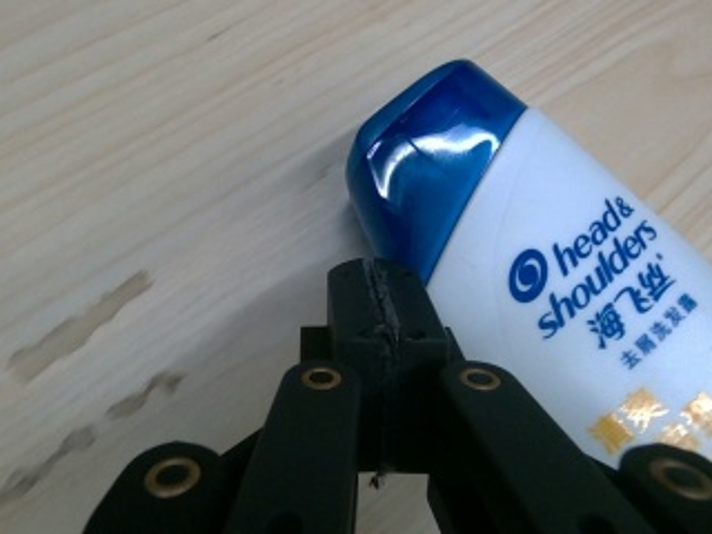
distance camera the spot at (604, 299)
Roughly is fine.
~12 cm
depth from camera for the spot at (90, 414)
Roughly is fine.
~11 cm
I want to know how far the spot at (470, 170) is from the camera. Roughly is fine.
~12 cm
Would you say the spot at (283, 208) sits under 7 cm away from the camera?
No
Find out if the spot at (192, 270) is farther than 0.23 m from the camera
No
